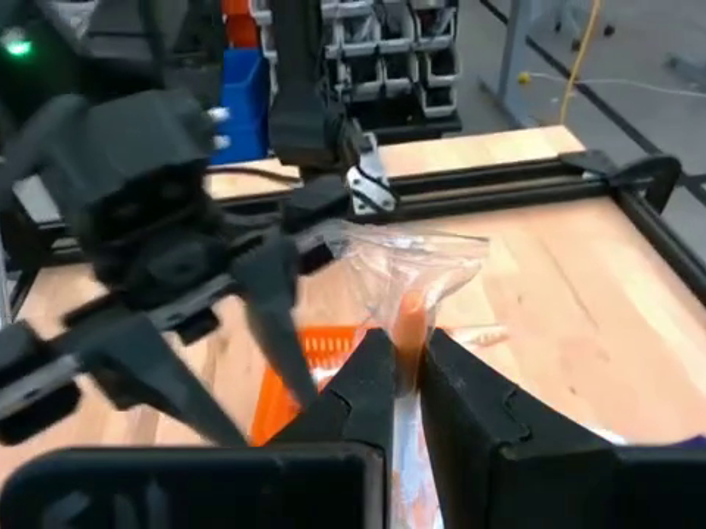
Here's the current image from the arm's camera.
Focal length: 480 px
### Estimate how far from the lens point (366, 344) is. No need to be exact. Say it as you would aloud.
nine centimetres

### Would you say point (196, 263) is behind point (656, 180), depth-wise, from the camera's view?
no

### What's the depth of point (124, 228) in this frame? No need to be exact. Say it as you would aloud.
nineteen centimetres

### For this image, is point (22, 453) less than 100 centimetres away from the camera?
yes

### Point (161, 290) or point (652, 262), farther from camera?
point (652, 262)

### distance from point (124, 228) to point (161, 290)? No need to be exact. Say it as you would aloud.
three centimetres

